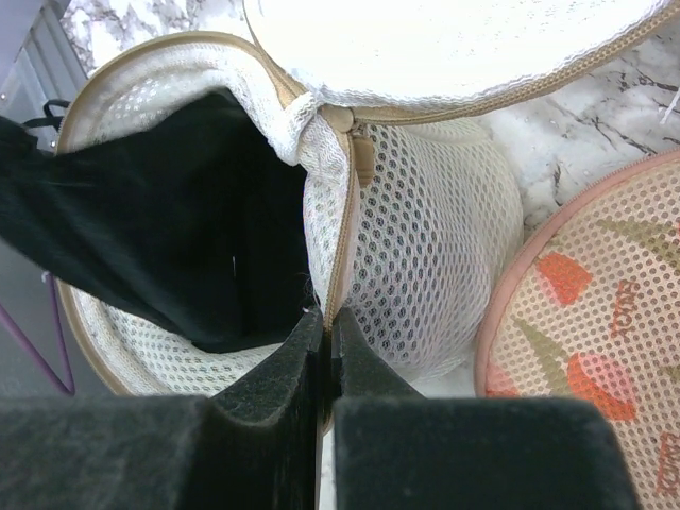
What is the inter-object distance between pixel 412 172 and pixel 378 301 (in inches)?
1.84

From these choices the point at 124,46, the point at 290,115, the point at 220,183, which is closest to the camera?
the point at 290,115

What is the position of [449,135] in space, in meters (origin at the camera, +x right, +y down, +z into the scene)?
(0.049, -0.053, 0.202)

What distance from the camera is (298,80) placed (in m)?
0.133

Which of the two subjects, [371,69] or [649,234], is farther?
[649,234]

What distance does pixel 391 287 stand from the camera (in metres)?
0.152

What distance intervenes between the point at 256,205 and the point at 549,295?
0.125 m

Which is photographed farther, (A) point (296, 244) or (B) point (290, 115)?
(A) point (296, 244)

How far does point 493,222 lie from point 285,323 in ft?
0.326

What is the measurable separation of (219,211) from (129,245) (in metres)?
0.038

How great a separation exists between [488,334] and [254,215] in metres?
0.111

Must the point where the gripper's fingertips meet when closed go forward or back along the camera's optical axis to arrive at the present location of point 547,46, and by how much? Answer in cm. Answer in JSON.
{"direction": "back", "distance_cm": 5.1}

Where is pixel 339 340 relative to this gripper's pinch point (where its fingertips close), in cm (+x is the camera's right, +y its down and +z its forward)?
(0.3, 0.1, -3.9)

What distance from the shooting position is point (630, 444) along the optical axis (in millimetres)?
164

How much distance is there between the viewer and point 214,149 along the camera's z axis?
17.7 cm

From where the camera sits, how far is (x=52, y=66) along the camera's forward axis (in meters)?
0.536

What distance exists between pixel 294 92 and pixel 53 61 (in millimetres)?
539

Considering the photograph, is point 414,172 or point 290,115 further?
point 414,172

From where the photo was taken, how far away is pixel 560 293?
0.591 feet

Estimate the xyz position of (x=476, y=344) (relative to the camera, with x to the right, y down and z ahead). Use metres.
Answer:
(0.060, 0.039, 0.200)

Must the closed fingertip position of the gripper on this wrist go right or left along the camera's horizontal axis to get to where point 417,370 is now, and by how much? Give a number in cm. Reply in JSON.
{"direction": "right", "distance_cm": 3.4}

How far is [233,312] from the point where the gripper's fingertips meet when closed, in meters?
0.049

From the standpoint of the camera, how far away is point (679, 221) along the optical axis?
0.524 ft

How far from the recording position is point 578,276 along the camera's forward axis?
17.8cm

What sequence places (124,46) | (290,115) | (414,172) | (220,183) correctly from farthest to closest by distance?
(124,46), (220,183), (414,172), (290,115)

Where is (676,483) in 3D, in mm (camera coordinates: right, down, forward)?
(115, 79, 153)

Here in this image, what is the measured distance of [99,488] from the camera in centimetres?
3.0
